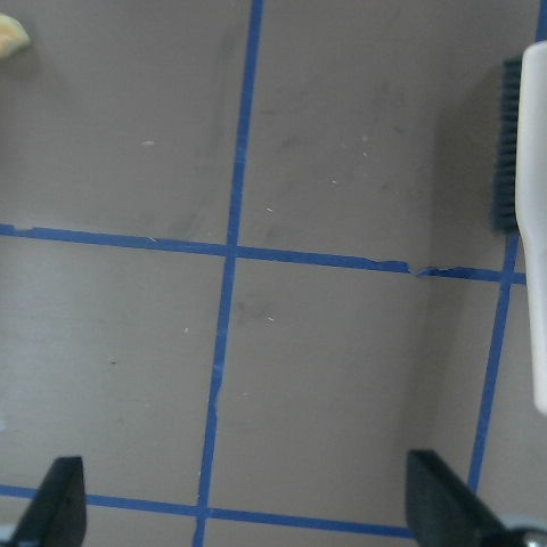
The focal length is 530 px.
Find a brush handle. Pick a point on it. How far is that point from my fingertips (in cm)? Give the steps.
Where the fingertips would meet: at (241, 465), depth ≈ 16.0 cm
Brush handle: at (539, 145), depth ≈ 38.7 cm
Forward = object depth - fingertip depth = 38.7 - 16.0 = 22.7 cm
Right of the fingertips ≈ 23.7 cm
Down from the fingertips ≈ -15.3 cm
Straight-line distance = sqrt(forward^2 + right^2 + down^2) = sqrt(22.7^2 + 23.7^2 + (-15.3)^2) = 36.2 cm
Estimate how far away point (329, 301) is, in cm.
46.0
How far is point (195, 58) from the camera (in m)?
0.444
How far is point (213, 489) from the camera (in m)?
0.480
